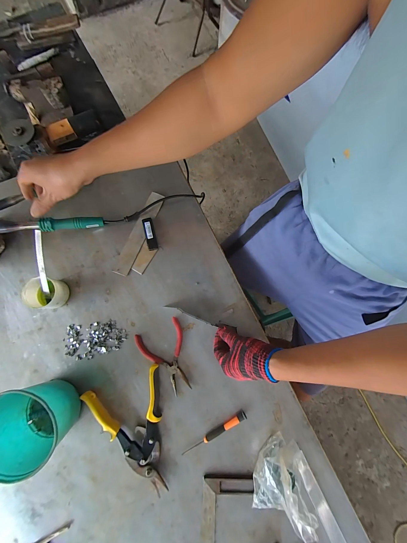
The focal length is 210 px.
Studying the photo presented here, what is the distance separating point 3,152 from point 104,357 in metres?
1.490

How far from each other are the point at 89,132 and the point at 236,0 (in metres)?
1.110

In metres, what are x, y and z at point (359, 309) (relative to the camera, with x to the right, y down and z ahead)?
(0.326, 0.080, 0.449)

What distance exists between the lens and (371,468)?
106.8 cm

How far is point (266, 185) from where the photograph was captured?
4.526 feet

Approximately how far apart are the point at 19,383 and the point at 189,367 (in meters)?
0.352

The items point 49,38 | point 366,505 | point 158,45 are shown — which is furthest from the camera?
point 158,45

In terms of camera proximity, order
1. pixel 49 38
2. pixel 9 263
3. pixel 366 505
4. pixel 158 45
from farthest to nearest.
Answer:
pixel 158 45
pixel 366 505
pixel 49 38
pixel 9 263

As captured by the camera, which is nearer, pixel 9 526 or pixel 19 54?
pixel 9 526

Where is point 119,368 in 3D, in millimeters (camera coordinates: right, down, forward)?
(-180, 207, 459)

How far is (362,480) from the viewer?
1.047m

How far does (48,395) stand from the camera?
0.378m

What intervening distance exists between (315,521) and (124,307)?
51.7 cm

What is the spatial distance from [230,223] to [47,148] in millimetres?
944

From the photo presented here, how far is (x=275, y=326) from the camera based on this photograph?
123.9 centimetres

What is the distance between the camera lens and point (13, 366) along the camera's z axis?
0.452 m

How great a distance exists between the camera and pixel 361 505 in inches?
40.54

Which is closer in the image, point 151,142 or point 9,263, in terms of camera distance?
point 151,142

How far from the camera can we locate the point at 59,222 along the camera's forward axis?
47.3cm

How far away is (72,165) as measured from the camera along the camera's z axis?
0.339 m

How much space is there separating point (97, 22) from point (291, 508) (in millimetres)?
2812

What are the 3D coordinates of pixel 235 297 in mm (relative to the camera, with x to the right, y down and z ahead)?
(73, 60, 493)

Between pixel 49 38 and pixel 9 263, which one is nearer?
pixel 9 263
